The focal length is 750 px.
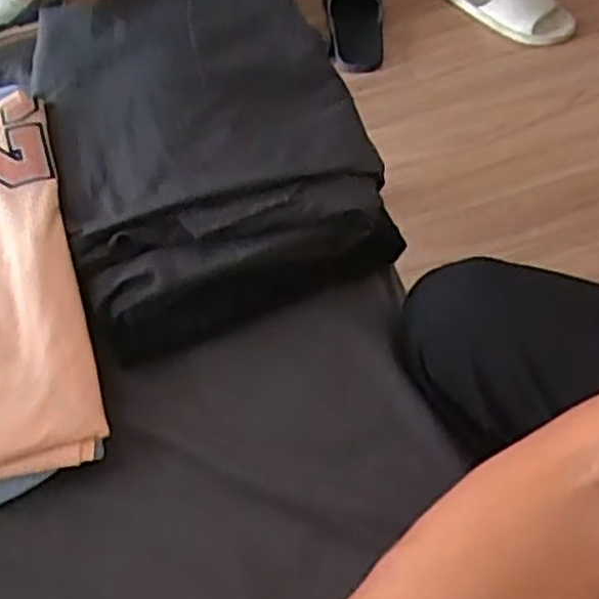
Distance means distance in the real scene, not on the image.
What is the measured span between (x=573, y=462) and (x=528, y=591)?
0.063m

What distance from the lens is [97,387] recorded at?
1.805 ft

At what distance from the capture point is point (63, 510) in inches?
20.71

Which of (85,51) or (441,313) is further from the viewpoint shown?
(85,51)

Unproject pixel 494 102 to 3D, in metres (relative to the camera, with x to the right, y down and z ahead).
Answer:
(0.328, -0.332, 1.275)

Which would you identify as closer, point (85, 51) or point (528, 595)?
point (528, 595)

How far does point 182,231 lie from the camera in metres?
0.577

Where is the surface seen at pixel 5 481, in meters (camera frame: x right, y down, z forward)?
(-0.208, 0.129, 0.531)

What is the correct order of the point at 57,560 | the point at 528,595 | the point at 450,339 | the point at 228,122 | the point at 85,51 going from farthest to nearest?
the point at 85,51 > the point at 228,122 > the point at 450,339 > the point at 57,560 > the point at 528,595

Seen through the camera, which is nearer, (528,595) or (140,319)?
(528,595)

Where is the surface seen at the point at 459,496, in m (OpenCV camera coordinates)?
(0.077, 0.095, 0.375)

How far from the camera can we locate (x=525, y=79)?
1.310 m

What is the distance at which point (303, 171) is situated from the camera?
588 mm

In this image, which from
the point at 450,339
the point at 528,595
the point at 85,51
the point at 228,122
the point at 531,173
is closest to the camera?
the point at 528,595

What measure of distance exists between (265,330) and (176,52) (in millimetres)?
265

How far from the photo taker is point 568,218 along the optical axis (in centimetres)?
116.4

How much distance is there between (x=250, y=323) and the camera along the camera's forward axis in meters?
0.592

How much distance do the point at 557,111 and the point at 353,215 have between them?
0.823m

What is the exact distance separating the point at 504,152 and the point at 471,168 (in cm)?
6.5

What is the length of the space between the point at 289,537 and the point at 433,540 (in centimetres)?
17.1

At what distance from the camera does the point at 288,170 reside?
0.585 m

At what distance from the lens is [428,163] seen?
1.219m

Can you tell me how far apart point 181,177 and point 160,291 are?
9.3 centimetres
